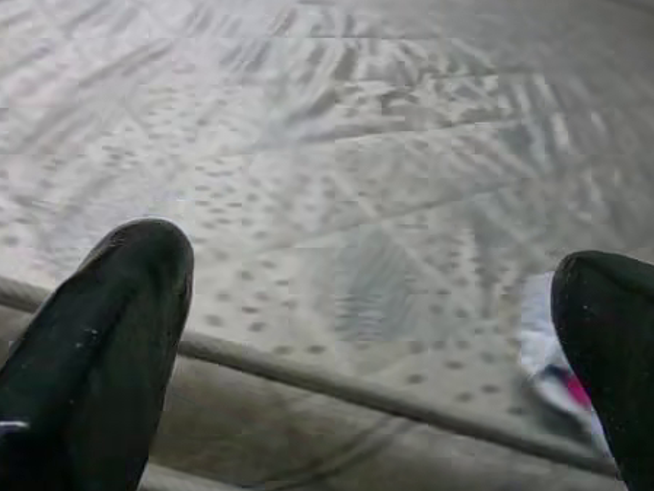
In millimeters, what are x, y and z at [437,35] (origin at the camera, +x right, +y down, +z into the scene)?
(142, -271, 749)

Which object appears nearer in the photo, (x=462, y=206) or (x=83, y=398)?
(x=83, y=398)

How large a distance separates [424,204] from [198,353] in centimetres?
21.4

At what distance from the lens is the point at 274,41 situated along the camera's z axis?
589 mm

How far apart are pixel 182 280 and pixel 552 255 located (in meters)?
0.375

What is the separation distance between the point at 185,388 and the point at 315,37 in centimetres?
45.9

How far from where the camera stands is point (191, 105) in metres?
0.454

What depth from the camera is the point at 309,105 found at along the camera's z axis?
503 millimetres

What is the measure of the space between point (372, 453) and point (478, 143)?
33.5cm

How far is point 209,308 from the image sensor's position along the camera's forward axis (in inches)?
11.96

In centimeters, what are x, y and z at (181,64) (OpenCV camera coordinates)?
(-12.4, -15.4, 50.0)

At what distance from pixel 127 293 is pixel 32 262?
0.833ft

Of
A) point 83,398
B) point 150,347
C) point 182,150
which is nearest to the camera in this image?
point 83,398

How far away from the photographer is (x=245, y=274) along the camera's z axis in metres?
0.328

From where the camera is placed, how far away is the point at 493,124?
0.577 metres

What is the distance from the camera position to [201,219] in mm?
355

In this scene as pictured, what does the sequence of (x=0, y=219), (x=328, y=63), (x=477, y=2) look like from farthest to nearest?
1. (x=477, y=2)
2. (x=328, y=63)
3. (x=0, y=219)

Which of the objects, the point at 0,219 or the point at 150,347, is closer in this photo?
the point at 150,347

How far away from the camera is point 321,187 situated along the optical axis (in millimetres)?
412

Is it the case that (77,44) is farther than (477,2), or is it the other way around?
(477,2)

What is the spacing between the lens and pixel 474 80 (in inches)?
25.85

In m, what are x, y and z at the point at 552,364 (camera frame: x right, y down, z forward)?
(0.120, 0.064, 0.315)

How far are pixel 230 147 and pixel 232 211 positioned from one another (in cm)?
7.5
